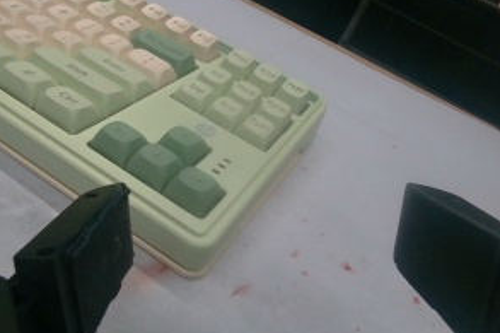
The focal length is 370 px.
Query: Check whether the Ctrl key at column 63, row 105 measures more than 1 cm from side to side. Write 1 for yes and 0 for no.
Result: 1
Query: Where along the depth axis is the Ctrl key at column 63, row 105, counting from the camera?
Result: 15.1 cm.
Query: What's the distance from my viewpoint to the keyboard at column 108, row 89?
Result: 16.6 cm.
